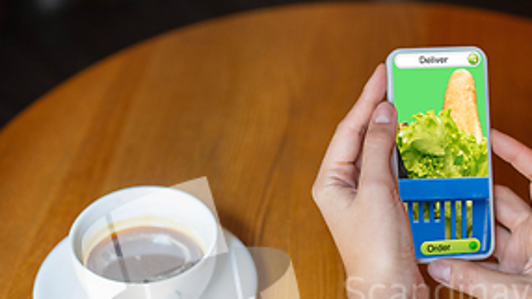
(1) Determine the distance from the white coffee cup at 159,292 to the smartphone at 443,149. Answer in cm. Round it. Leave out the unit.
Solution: 24
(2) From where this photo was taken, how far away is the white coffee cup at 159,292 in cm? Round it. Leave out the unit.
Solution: 65
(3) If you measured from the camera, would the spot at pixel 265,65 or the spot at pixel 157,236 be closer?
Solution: spot at pixel 157,236
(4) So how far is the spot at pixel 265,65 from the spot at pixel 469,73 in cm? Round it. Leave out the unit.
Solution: 24
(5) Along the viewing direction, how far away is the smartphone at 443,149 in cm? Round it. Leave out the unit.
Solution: 74
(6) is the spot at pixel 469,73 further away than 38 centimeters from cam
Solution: Yep.
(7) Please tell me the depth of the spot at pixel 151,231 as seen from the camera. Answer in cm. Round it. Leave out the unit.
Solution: 71
